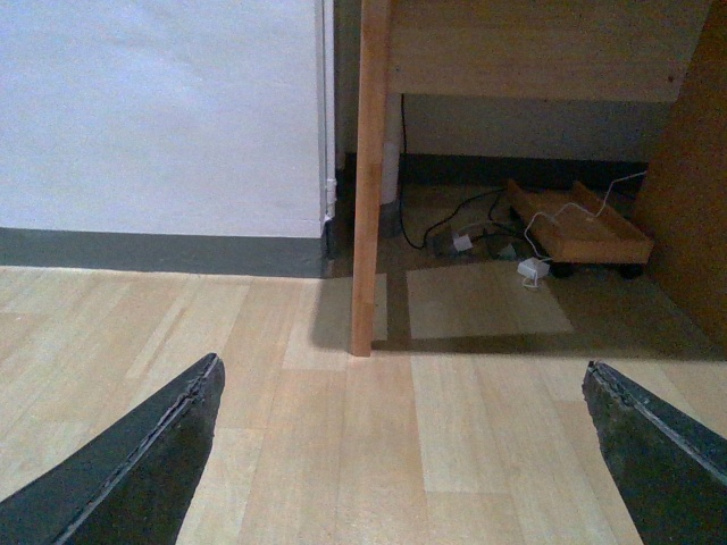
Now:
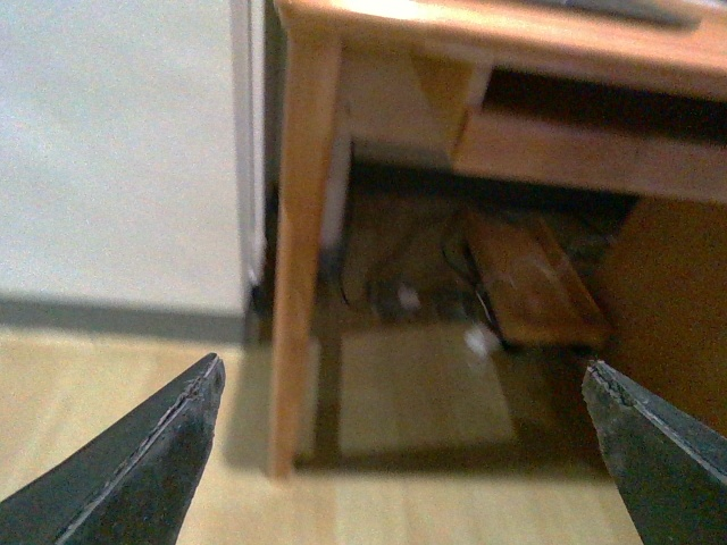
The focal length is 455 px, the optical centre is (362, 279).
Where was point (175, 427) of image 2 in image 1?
on the gripper
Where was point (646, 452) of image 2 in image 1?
on the gripper
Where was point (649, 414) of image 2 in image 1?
on the gripper
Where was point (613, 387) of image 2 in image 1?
on the gripper
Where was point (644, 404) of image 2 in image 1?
on the gripper
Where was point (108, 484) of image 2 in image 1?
on the gripper
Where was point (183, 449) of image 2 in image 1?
on the gripper
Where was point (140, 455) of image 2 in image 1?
on the gripper
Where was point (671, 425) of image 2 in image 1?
on the gripper
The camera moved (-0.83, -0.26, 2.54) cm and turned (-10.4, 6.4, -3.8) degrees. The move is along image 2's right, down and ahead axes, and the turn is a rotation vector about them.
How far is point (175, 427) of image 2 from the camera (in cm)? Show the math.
In image 1: it moves with the camera, so can't triangulate
Depth by eye: about 7.9 cm
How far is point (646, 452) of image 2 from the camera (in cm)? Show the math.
In image 1: it moves with the camera, so can't triangulate
Depth by eye: about 8.2 cm
